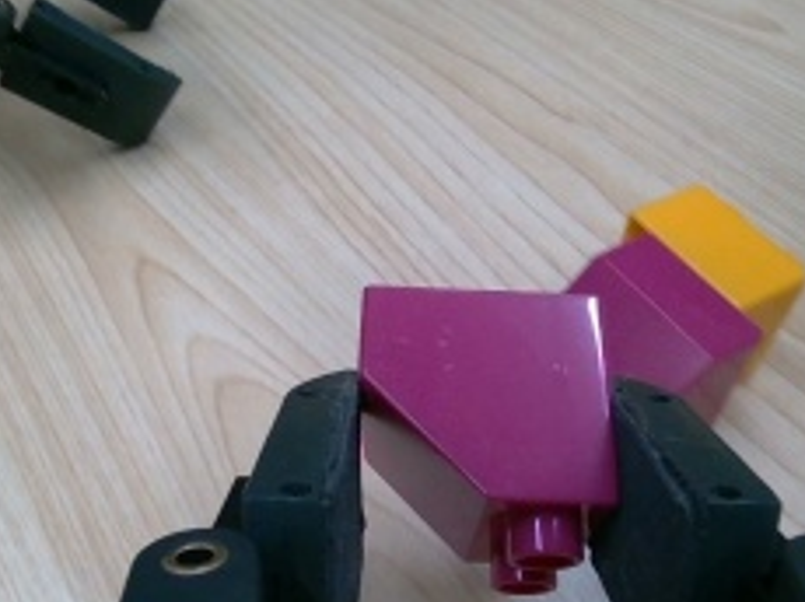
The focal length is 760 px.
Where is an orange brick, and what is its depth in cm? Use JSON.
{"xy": [722, 250], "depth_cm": 14.7}
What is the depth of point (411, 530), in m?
0.146
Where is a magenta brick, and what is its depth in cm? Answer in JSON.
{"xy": [481, 411], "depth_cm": 9.3}
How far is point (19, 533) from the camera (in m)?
0.146
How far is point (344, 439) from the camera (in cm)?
8.6
